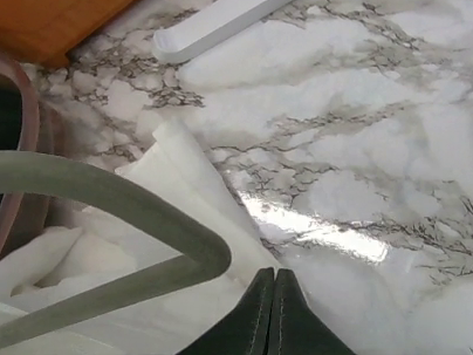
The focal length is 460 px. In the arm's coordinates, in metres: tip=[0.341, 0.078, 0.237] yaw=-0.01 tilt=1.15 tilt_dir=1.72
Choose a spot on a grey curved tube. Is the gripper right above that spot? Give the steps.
Grey curved tube: at (7, 169)
Spot straight below the gripper: (384, 311)
Gap right in the picture ≈ -0.034 m
Gap up in the picture ≈ 0.018 m
Picture right, in the arm's axes = (cos(yaw), sin(yaw)) = (cos(-0.01), sin(-0.01)) = (1.000, -0.010)
Picture up, in the arm's axes = (-sin(yaw), cos(yaw)) = (0.010, 1.000)
Move = gap right × picture right + gap up × picture up = -0.034 × (1.000, -0.010) + 0.018 × (0.010, 1.000) = (-0.034, 0.018) m
Goal = tip + move = (0.341, 0.078) + (-0.034, 0.018) = (0.307, 0.096) m
Length of the move = √((-0.034)² + 0.018²) = 0.038 m
Lined up (within 0.02 m)? 0.038 ≥ 0.02, so no
